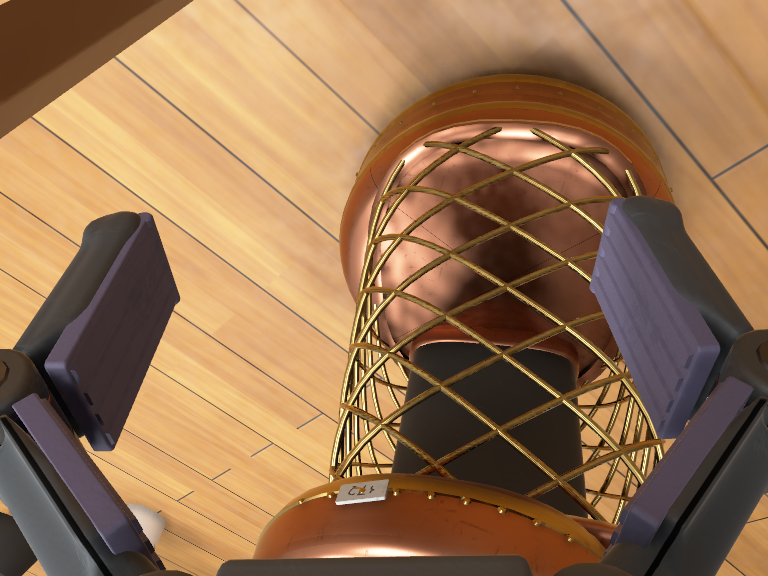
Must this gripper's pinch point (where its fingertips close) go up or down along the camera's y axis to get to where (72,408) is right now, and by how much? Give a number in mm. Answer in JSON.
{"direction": "down", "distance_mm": 29}

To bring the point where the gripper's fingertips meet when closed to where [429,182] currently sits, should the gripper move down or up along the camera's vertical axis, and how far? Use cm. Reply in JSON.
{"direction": "up", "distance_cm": 14.6}

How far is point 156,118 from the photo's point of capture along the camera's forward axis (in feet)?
3.716

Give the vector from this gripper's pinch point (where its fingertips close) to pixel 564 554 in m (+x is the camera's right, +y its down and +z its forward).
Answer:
(0.145, 0.223, 0.350)

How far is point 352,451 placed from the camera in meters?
0.650

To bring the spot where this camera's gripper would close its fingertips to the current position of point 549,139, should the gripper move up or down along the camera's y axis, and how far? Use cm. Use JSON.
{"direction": "up", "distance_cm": 18.5}

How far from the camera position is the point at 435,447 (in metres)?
0.887

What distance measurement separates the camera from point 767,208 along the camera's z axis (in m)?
1.040

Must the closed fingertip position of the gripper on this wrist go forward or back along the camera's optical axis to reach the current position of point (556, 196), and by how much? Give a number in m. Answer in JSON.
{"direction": "forward", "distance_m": 0.614}

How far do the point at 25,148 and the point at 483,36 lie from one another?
3.069ft

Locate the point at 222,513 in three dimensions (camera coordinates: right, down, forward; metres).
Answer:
(-0.564, 0.788, 2.119)

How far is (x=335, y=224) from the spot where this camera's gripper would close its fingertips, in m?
1.095

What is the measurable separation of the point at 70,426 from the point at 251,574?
6.2cm

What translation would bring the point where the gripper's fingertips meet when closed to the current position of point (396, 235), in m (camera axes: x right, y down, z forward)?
(0.017, -0.058, 0.641)

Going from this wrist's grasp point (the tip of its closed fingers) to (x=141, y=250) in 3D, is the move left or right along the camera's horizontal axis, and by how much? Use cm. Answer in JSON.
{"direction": "left", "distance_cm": 4.8}

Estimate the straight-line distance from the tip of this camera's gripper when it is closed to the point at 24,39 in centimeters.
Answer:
27.8

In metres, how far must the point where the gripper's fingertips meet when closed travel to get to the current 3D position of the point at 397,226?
0.821

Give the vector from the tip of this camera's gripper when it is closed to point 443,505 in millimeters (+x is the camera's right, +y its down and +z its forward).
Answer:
(48, 183, 350)

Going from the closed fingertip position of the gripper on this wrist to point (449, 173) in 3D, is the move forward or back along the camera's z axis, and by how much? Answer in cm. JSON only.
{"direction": "forward", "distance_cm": 74.0}

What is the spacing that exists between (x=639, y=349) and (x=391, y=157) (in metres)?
0.822
